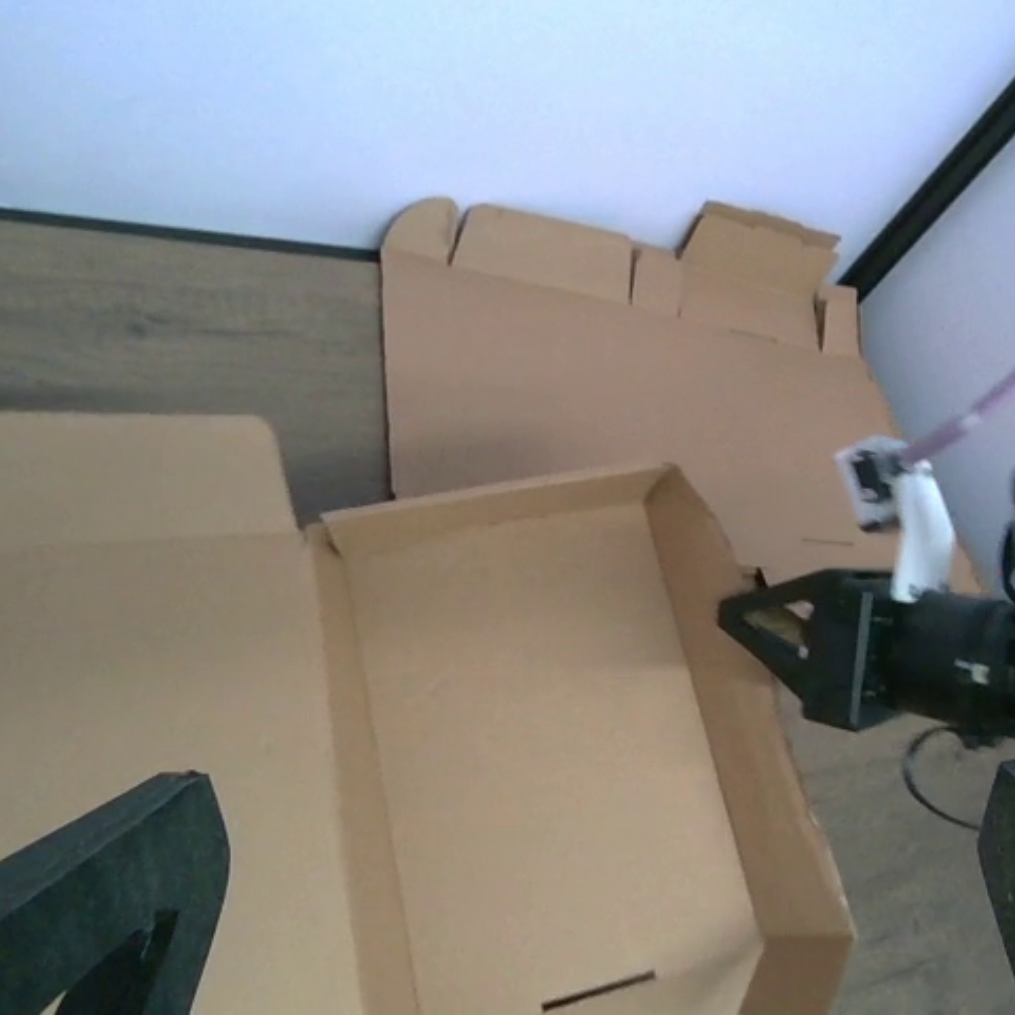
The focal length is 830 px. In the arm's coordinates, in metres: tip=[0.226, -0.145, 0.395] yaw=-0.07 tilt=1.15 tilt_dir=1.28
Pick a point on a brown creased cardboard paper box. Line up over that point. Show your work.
Brown creased cardboard paper box: at (478, 728)
Spot straight below the gripper: below the image
Gap right in the image ≈ 0.079 m
Gap up in the image ≈ 0.152 m
Image right, in the arm's axes = (cos(yaw), sin(yaw)) = (cos(-0.07), sin(-0.07)) = (0.998, -0.070)
Image up, in the arm's axes = (-sin(yaw), cos(yaw)) = (0.070, 0.998)
Move = gap right × image right + gap up × image up = 0.079 × (0.998, -0.070) + 0.152 × (0.070, 0.998) = (0.089, 0.146) m
Goal = tip + move = (0.226, -0.145) + (0.089, 0.146) = (0.315, 0.001) m
Distance to move = √(0.089² + 0.146²) = 0.171 m
Lined up before the move (within 0.02 m)? 0.171 ≥ 0.02, so no
